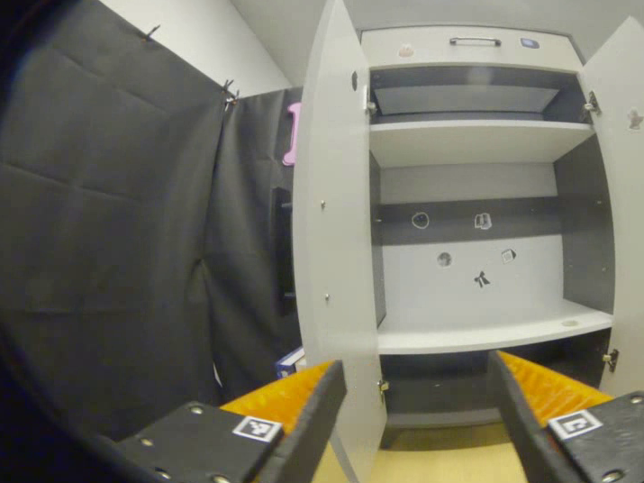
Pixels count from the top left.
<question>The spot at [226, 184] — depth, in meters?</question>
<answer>1.119m.</answer>
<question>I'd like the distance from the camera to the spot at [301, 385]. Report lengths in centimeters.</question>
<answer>12.1cm.</answer>
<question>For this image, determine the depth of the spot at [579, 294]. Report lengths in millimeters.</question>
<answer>475mm.</answer>
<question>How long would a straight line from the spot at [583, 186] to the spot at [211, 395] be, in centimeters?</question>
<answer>141.6cm.</answer>
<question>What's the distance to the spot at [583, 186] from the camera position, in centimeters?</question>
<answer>42.8cm.</answer>
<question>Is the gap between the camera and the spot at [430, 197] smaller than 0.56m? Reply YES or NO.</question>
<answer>NO.</answer>
